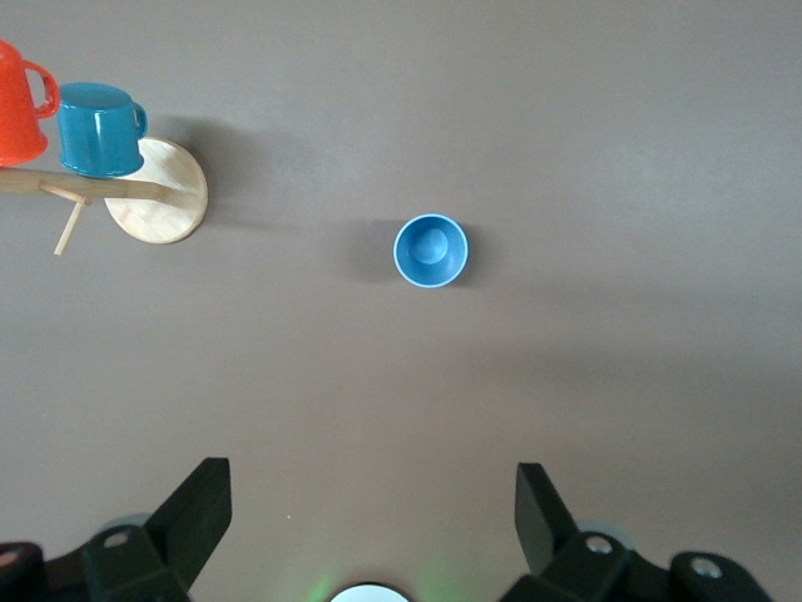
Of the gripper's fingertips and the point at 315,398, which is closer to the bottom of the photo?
the gripper's fingertips
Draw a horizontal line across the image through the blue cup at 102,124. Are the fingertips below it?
yes
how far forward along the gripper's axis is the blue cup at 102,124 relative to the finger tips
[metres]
~0.292 m
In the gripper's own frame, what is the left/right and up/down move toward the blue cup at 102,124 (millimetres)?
left 266 mm; up 203 mm
